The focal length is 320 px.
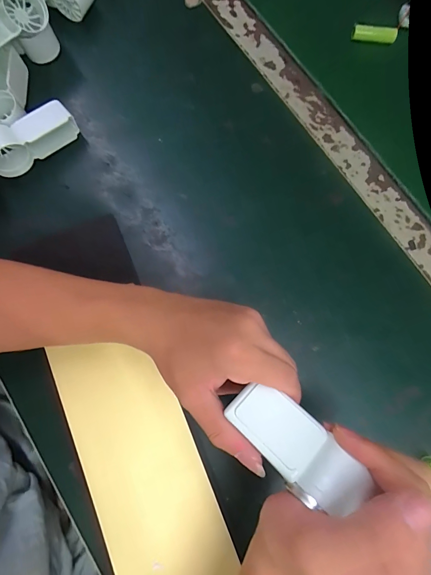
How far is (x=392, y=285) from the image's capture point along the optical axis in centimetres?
32.3

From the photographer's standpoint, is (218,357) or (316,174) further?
(316,174)

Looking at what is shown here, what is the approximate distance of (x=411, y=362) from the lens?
0.307 meters

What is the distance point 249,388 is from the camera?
0.216 metres

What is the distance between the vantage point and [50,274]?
10.78 inches

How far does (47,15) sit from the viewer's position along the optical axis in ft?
1.100

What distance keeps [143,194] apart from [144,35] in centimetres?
20.4

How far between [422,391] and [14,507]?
39.2cm

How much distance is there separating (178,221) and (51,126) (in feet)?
0.533

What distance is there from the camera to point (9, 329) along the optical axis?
0.253m

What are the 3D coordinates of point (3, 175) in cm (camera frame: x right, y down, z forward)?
(-22.0, -11.6, 33.4)

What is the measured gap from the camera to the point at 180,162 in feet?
1.159

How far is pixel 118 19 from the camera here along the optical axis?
0.390 metres

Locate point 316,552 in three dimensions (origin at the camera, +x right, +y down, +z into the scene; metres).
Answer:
(0.050, 0.129, 0.158)

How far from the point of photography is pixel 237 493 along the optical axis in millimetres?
290

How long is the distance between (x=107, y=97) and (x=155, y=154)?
0.308 ft

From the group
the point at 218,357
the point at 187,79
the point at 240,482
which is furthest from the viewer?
the point at 187,79

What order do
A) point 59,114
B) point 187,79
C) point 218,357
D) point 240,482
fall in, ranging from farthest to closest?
1. point 187,79
2. point 59,114
3. point 240,482
4. point 218,357

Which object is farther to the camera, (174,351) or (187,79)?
(187,79)

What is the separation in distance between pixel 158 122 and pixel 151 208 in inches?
3.96

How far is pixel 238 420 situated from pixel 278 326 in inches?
4.89

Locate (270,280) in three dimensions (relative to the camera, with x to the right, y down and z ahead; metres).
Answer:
(0.055, -0.007, 0.323)

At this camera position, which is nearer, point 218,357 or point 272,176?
point 218,357
